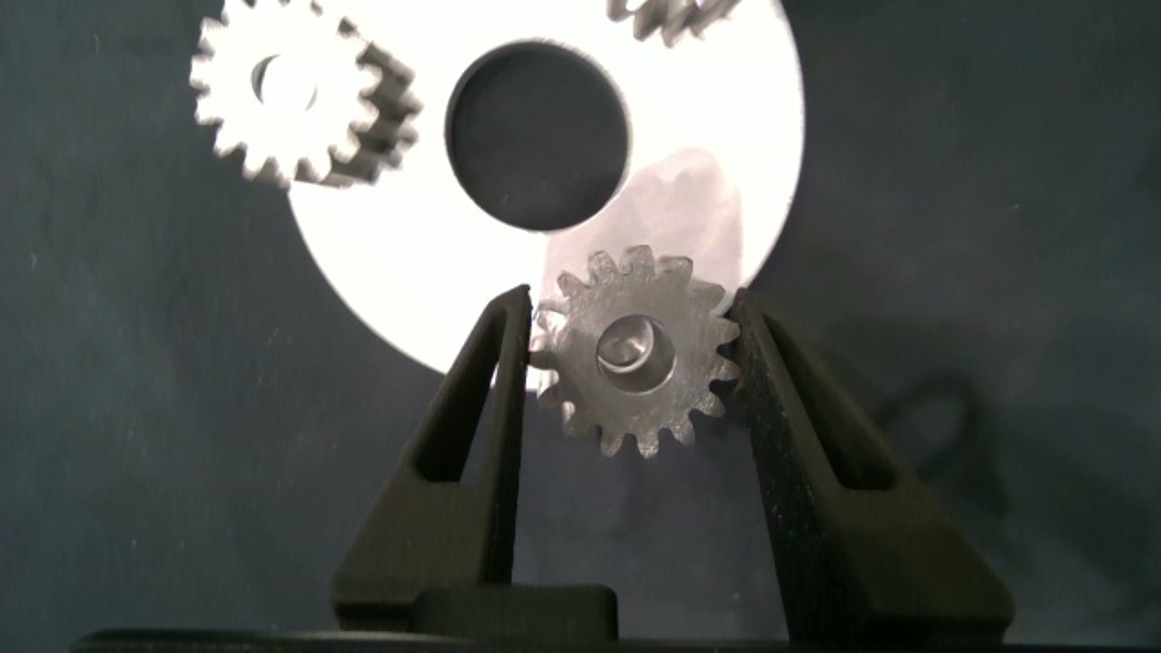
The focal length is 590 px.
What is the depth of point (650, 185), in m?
0.163
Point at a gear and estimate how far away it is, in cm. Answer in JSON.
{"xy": [635, 334], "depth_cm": 12.1}
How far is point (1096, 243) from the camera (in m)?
0.170
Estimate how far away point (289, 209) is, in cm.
16.6
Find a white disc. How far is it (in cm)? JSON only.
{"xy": [418, 256], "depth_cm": 16.4}
